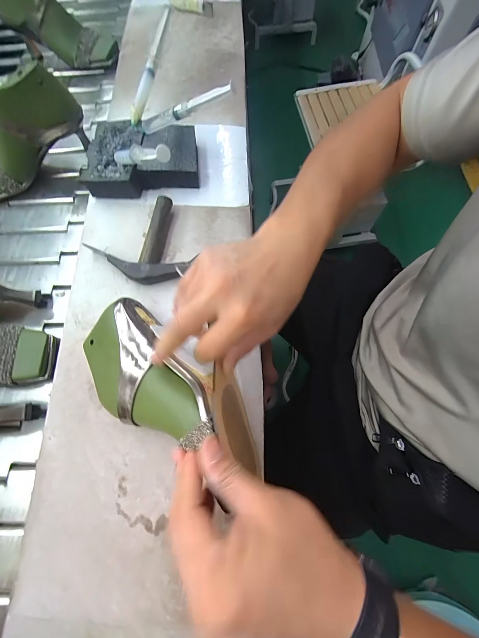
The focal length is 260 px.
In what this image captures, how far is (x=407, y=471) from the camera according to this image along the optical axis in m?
0.31

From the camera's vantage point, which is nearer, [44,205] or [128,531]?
[128,531]

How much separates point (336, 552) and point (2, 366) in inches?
16.77

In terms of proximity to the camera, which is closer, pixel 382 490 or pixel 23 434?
pixel 23 434

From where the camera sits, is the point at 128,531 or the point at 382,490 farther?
the point at 382,490

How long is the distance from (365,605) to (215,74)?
2.453ft

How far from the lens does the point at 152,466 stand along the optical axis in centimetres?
27.8

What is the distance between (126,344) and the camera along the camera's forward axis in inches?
10.33

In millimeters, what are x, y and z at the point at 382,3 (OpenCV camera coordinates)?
(698, -1540, 1263)

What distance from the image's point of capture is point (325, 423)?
19.63 inches

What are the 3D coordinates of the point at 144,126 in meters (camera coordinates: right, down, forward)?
(-0.143, -0.292, 0.391)

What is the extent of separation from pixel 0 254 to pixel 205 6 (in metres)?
0.67

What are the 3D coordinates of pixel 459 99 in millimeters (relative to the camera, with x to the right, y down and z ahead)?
(196, -196, 231)

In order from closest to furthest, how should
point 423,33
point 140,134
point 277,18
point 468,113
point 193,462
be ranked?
point 193,462
point 468,113
point 140,134
point 423,33
point 277,18

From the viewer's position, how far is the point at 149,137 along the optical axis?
40.1cm

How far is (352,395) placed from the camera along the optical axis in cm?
50.0

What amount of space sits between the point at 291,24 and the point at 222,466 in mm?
2516

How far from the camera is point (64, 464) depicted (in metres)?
0.28

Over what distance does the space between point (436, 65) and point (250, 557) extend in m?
0.43

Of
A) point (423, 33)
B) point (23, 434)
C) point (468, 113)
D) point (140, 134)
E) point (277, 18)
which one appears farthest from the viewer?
point (277, 18)

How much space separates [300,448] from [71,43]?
3.257 ft

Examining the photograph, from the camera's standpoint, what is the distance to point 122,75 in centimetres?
50.1

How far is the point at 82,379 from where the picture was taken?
31.3 cm
